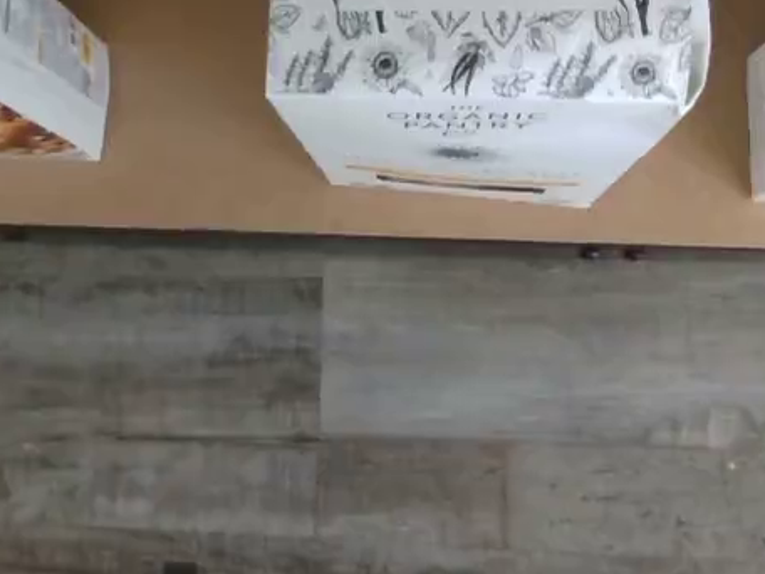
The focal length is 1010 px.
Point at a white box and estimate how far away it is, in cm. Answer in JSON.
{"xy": [524, 79], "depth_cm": 28.5}
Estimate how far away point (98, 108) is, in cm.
47.7
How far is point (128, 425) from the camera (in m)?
0.548
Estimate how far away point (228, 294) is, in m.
0.550
